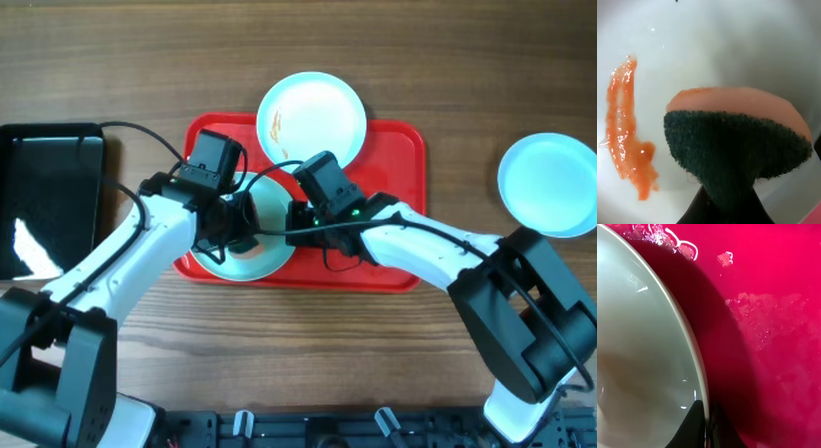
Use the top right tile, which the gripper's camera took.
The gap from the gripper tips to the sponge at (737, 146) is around 3.5 centimeters.
